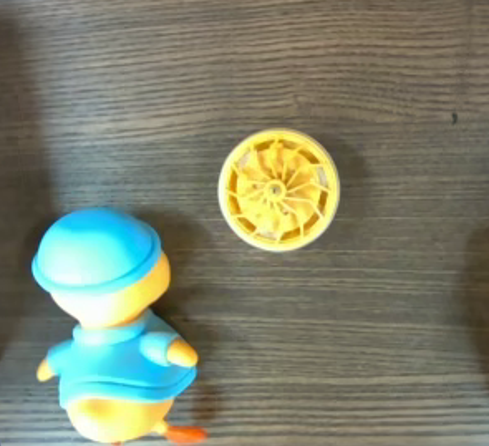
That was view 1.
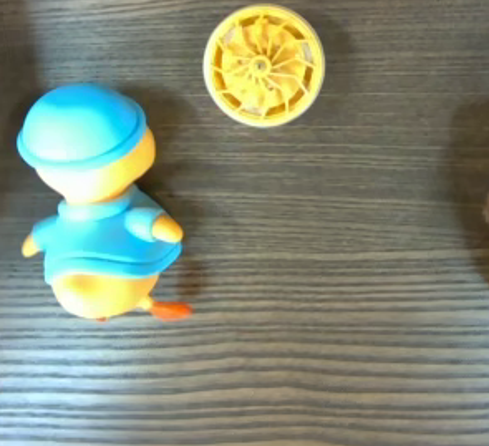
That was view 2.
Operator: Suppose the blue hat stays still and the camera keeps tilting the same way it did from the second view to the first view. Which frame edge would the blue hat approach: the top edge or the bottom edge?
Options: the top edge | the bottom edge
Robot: the bottom edge
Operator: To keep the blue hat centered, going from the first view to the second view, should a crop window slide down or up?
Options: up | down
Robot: up
